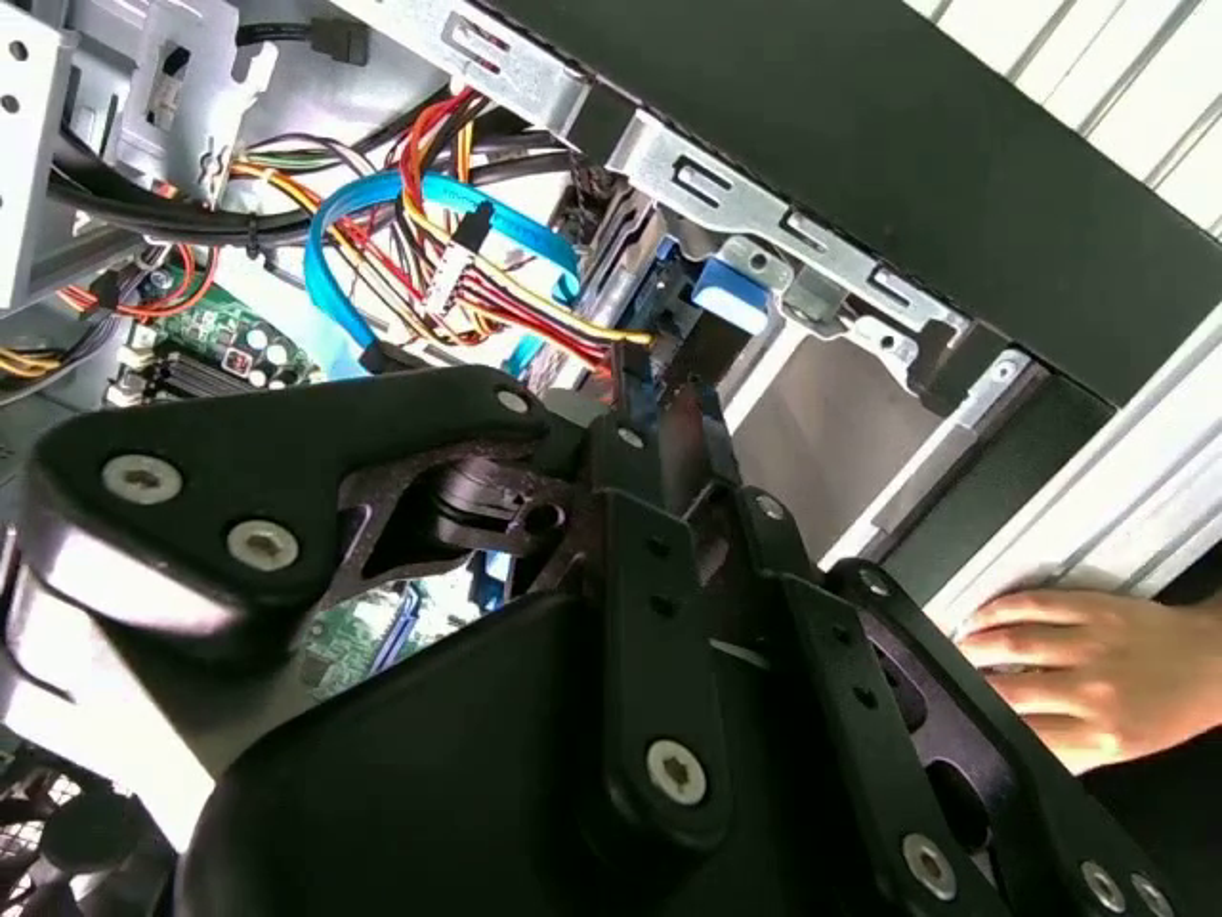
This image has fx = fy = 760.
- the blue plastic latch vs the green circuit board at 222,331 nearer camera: the blue plastic latch
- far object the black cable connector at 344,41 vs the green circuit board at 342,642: the green circuit board
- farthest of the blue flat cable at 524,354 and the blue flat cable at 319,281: the blue flat cable at 524,354
